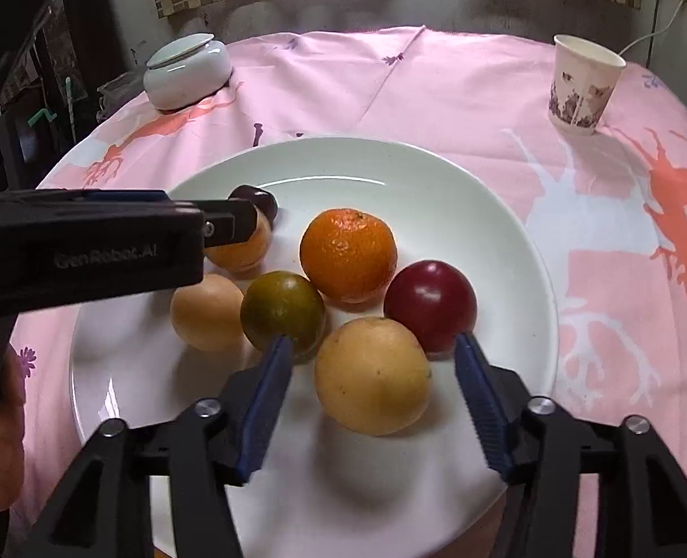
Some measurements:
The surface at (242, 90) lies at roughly 38.2 cm from the camera.
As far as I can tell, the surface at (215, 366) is 16.9 cm from the camera.
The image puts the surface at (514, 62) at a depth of 34.7 cm.
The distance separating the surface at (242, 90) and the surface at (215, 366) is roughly 35.8 cm.
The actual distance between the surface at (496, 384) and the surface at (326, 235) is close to 9.9 cm.
